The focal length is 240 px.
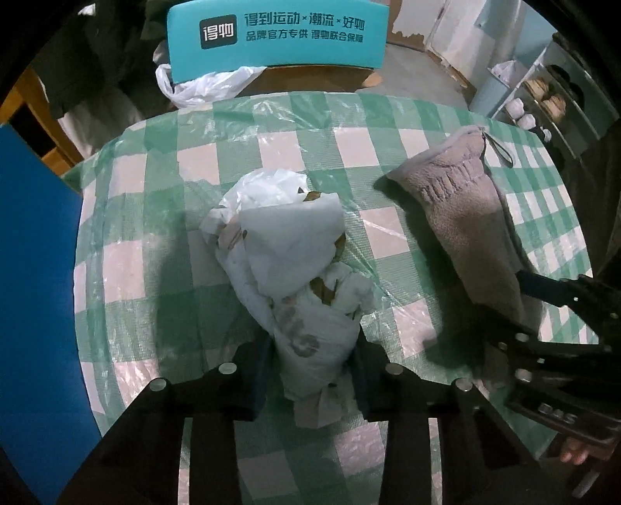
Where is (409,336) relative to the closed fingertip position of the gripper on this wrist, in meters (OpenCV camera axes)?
(0.066, 0.014, 0.009)

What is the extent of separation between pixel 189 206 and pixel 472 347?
0.225m

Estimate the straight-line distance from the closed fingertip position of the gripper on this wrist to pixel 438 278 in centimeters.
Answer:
10.0

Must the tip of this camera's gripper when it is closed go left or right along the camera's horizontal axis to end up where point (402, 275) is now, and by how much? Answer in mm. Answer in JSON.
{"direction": "right", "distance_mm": 63}

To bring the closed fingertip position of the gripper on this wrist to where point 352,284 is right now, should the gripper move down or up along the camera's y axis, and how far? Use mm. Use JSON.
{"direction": "up", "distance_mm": 25}

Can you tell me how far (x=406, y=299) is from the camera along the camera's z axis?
14.6 cm

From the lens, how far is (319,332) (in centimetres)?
9.1

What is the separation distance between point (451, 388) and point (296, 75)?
43.1 cm

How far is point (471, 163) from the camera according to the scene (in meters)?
0.117

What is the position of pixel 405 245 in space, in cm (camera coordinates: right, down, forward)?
(6.7, -1.1, 15.5)

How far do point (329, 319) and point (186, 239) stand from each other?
0.311 feet

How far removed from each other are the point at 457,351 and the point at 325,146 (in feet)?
0.590

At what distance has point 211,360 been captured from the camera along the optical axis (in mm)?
113

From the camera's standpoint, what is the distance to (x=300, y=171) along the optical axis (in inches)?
6.05

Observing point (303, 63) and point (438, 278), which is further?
point (303, 63)

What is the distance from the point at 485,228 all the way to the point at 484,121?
204 millimetres

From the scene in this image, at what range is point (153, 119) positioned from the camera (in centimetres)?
13.6

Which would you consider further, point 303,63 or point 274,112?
point 303,63

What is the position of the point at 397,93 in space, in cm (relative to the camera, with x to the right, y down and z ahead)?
(37.6, -71.6, 77.6)

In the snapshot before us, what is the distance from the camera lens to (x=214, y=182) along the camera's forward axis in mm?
140

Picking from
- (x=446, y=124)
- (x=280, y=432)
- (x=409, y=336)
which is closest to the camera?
(x=280, y=432)

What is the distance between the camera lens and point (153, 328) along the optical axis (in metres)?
0.108

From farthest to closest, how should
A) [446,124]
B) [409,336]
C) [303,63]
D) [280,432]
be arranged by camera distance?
[303,63] > [446,124] > [409,336] > [280,432]

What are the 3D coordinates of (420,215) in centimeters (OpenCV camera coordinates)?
(8.4, -3.5, 16.3)

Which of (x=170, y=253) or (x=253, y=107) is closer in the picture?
(x=170, y=253)

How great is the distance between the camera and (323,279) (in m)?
0.100

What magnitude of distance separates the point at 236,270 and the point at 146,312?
0.206 feet
